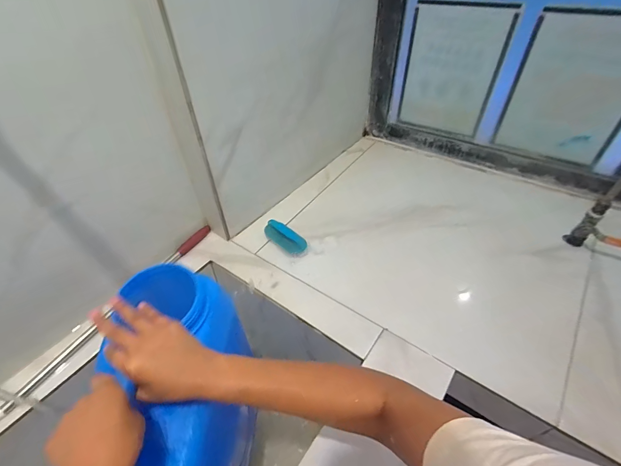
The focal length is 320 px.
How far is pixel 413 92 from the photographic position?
940 mm

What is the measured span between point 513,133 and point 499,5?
14.46 inches

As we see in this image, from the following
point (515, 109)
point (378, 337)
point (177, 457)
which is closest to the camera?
point (177, 457)

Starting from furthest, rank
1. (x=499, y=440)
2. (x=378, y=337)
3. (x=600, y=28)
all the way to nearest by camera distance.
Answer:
(x=600, y=28) → (x=378, y=337) → (x=499, y=440)

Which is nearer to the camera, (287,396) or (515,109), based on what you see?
(287,396)

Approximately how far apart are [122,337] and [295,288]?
0.372m

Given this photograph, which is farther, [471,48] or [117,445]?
[471,48]

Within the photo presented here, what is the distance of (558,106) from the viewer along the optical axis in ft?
2.745

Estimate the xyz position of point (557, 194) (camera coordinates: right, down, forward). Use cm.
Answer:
(63.0, -9.7, 88.9)

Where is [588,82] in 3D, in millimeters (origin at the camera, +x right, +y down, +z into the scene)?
(601, -327, 762)

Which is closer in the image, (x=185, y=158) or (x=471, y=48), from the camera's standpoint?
(x=185, y=158)

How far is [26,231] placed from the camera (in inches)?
18.77

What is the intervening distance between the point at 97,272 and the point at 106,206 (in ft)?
0.415

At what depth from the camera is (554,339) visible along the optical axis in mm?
685

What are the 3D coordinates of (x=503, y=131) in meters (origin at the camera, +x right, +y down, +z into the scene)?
(0.564, -0.299, 1.013)

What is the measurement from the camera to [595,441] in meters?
0.482

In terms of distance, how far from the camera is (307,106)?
791mm

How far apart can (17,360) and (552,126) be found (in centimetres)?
126.6

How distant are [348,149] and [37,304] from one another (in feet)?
2.896

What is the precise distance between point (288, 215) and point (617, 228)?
806 mm

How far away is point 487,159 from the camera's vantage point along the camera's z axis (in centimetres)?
95.7

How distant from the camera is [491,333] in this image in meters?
0.730

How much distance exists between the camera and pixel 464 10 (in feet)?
2.531
